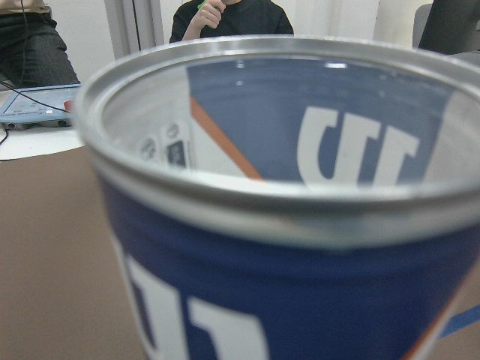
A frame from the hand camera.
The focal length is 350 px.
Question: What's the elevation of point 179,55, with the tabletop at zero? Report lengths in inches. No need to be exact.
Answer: 8 inches

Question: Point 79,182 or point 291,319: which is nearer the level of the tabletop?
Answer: point 79,182

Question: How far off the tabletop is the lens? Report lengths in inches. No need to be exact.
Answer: 9 inches

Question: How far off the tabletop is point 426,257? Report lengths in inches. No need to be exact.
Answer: 6 inches

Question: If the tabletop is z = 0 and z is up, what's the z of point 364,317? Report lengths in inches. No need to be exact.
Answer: 6 inches

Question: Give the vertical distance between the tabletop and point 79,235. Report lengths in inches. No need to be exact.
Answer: 0 inches

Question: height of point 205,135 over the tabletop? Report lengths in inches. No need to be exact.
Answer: 6 inches

